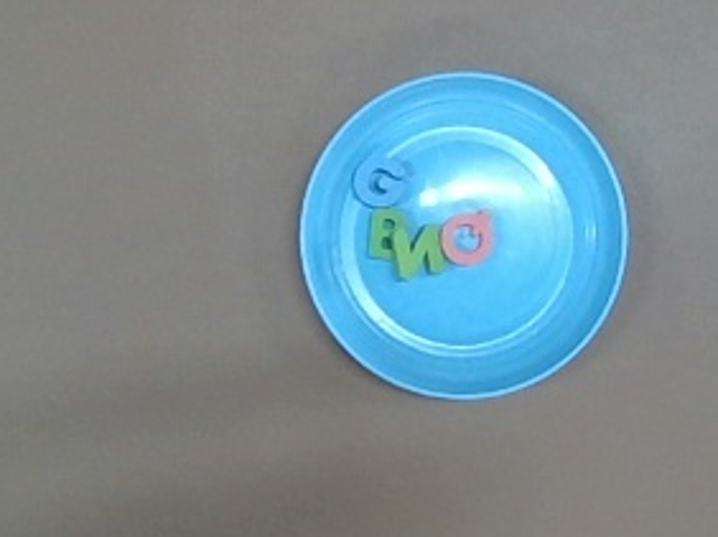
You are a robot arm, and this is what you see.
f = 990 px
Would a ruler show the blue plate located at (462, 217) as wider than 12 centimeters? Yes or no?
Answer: Yes.
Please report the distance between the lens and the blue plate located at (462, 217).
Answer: It's roughly 61.4 centimeters from the lens.
